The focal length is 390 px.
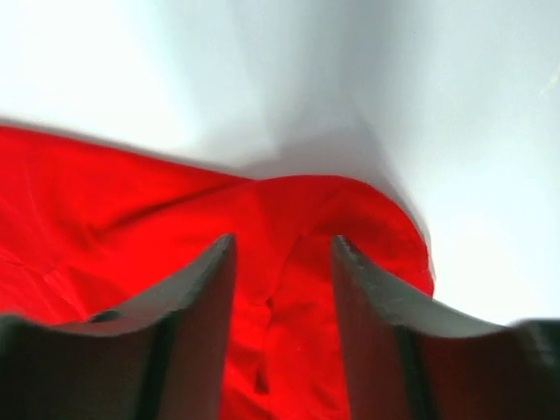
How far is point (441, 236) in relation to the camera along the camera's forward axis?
7.62 inches

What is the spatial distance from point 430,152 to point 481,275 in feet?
0.235

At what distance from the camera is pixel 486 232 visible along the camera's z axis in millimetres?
186

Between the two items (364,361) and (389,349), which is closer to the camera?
(389,349)

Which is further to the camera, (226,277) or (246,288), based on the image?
(246,288)

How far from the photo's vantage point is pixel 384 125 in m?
0.183

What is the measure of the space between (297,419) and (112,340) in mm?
270

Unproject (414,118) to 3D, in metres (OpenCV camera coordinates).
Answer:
(0.063, -0.043, 0.178)

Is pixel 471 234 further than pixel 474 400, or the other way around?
pixel 471 234

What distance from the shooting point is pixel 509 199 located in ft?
0.581

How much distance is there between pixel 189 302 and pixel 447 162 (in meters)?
0.145

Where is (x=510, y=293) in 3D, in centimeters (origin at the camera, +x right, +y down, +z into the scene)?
(12.1, 4.4, 19.3)

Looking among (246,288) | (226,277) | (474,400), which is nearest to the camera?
(474,400)

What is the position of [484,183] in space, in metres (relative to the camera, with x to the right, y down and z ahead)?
(0.098, -0.013, 0.178)

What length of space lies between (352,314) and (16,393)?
88 millimetres

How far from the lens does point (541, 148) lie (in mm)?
165

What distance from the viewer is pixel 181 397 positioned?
0.250 ft

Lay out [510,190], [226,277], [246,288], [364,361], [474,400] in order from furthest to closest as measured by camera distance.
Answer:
[246,288] → [510,190] → [226,277] → [364,361] → [474,400]

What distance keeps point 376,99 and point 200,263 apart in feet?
0.380

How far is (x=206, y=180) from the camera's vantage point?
8.65 inches

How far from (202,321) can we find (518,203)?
0.159 meters

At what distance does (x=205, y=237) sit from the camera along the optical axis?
226 mm

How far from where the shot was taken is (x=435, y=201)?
0.618ft
